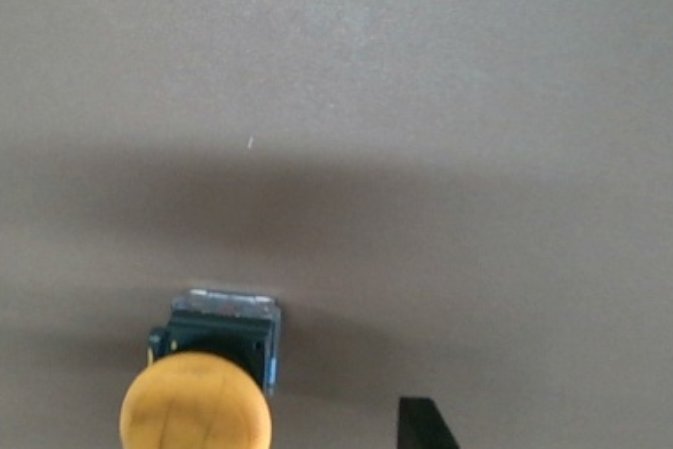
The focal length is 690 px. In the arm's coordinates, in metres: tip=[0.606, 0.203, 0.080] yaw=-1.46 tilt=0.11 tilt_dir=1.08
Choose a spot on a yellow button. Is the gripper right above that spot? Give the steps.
Yellow button: at (194, 410)
Going straight down, the gripper lands at: (207, 399)
Gap right in the picture ≈ -0.003 m
Gap up in the picture ≈ -0.003 m
Picture right, in the arm's axes = (cos(yaw), sin(yaw)) = (cos(-1.46), sin(-1.46)) = (0.111, -0.994)
Picture up, in the arm's axes = (-sin(yaw), cos(yaw)) = (0.994, 0.111)
Move = gap right × picture right + gap up × picture up = -0.003 × (0.111, -0.994) + (-0.003) × (0.994, 0.111) = (-0.003, 0.003) m
Target = tip + move = (0.606, 0.203) + (-0.003, 0.003) = (0.603, 0.206) m
Distance to move = √((-0.003)² + 0.003²) = 0.004 m
Lined up (within 0.02 m)? 0.004 < 0.02, so yes
